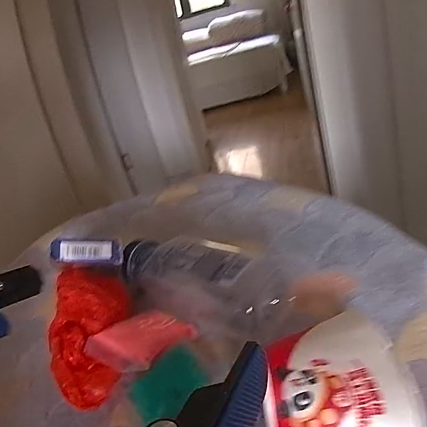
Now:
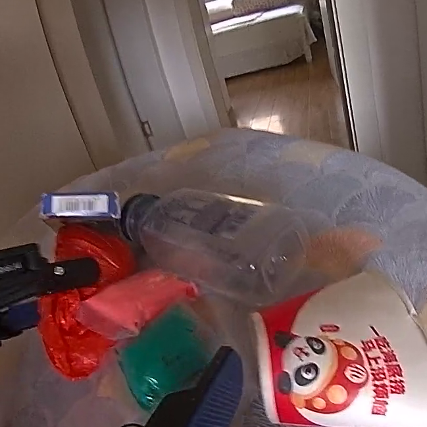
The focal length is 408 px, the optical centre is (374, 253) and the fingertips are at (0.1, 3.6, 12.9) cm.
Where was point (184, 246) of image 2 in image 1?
[182, 289]
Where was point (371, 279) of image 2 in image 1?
[352, 318]
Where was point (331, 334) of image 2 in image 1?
[321, 367]
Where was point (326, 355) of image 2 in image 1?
[318, 384]
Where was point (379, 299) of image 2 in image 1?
[359, 335]
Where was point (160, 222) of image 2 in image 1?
[159, 267]
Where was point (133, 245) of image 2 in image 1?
[132, 287]
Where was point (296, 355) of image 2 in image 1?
[293, 385]
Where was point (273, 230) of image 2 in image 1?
[264, 277]
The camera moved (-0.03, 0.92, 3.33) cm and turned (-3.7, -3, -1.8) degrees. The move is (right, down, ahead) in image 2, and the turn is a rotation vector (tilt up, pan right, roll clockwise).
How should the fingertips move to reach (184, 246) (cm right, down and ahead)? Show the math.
Match in image 1: (182, 289)
Lens distortion: too large to triangulate
Depth ≈ 22.3 cm
Right of the camera ≈ -11.2 cm
Down from the camera ≈ -0.4 cm
Offset = (right, down, depth) − fingertips = (-11.2, -0.4, 22.3) − (0.1, 3.6, 12.9) = (-11.3, -4.0, 9.4) cm
Would the fingertips close on that exact spot? no
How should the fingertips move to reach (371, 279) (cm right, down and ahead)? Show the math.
Match in image 1: (352, 318)
Lens distortion: small
With the camera's turn undone = (352, 318) rotated by (3.7, 3, 1.8) degrees = (372, 291)
Disparity in y = 291 − 279 = 12 px
Pixels from centre = 291 − 253 = 38 px
Depth = (focal length × move down − pixels from centre × move ahead) ÷ disparity = (408 × 0.92 − 38 × 3.33) ÷ 12 = (375.36 − 126.54) ÷ 12 = 248.82 ÷ 12 = 20.7 cm
Right of the camera = (x − centre x) × depth ÷ focal length = (371 − 374) × 20.7 ÷ 408 = -0.2 cm
Down from the camera = (y − centre y) × depth ÷ focal length = (279 − 253) × 20.7 ÷ 408 = 1.3 cm
Offset = (right, down, depth) − fingertips = (-0.2, 1.3, 20.7) − (0.1, 3.6, 12.9) = (-0.3, -2.3, 7.8) cm
Would the fingertips close on that exact spot? no
